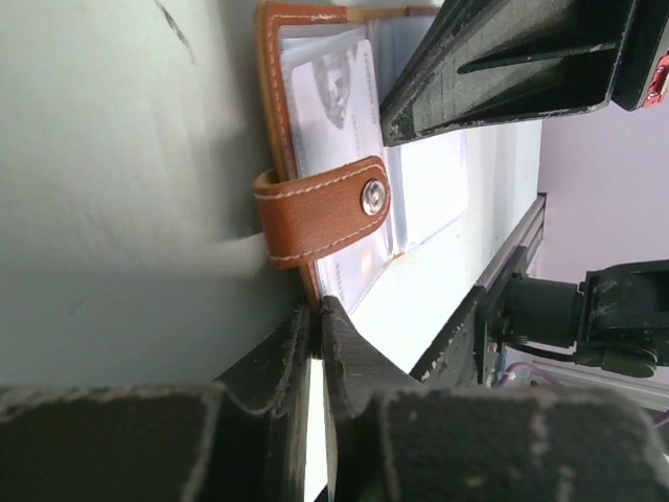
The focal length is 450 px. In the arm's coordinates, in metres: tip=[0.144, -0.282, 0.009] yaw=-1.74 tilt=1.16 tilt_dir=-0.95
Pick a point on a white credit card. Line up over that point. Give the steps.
White credit card: pixel (331, 86)
Going straight down, the gripper lands at: (297, 303)
Offset right in the image: about 0.002 m
Offset up in the image: about 0.069 m
Image right, in the arm's axes = (cos(yaw), sin(yaw)) = (cos(-1.74), sin(-1.74)) = (-0.168, -0.986)
Image up, in the arm's axes = (-sin(yaw), cos(yaw)) = (0.986, -0.168)
Move = offset right * image right + offset up * image up = 0.002 * (-0.168, -0.986) + 0.069 * (0.986, -0.168) = (0.068, -0.014) m
Target = tip + move = (0.144, -0.282) + (0.068, -0.014) = (0.212, -0.296) m
Distance to move = sqrt(0.068^2 + (-0.014)^2) = 0.069 m
Lined up before moving (within 0.02 m)? 0.069 >= 0.02, so no
